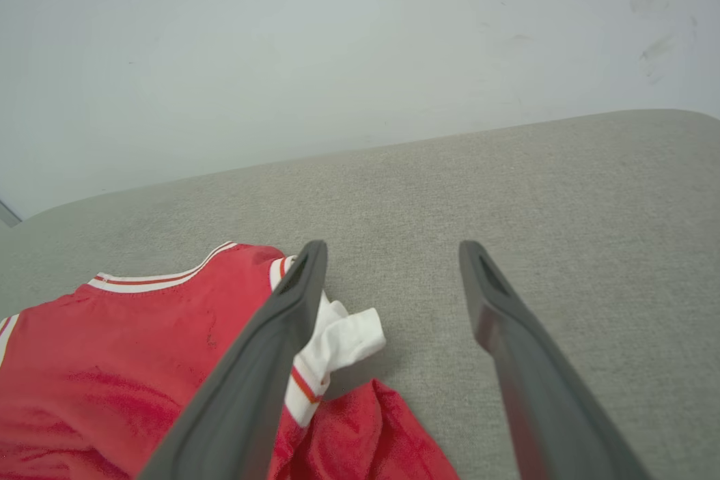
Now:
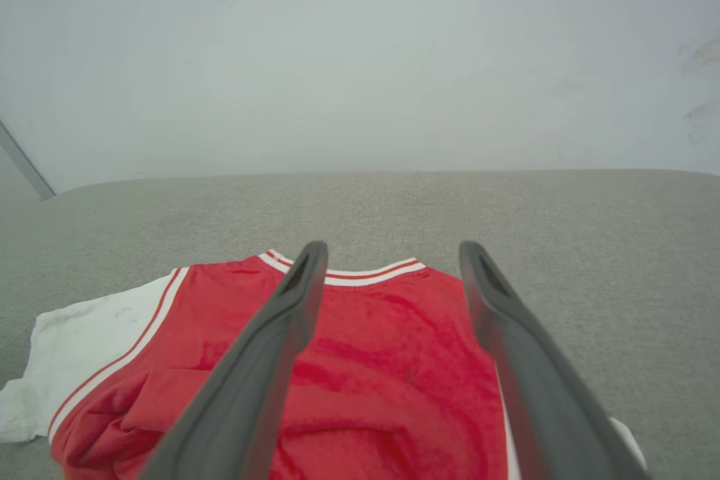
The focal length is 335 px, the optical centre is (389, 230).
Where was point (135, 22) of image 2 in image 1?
[70, 34]
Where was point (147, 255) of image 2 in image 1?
[107, 266]
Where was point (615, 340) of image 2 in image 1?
[573, 281]
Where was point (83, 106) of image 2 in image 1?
[35, 129]
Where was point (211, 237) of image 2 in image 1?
[169, 240]
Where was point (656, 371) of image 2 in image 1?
[616, 306]
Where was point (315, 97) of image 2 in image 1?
[266, 86]
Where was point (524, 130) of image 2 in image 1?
[482, 92]
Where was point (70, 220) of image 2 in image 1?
[31, 245]
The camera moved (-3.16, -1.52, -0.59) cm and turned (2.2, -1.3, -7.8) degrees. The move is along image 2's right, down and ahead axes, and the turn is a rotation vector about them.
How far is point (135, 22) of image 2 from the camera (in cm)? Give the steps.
In image 1: (70, 34)
Lens distortion: too large to triangulate
Depth by eye: about 57.0 cm
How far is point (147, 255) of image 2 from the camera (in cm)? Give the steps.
In image 1: (107, 266)
Lens distortion: too large to triangulate
Depth by eye: about 35.7 cm
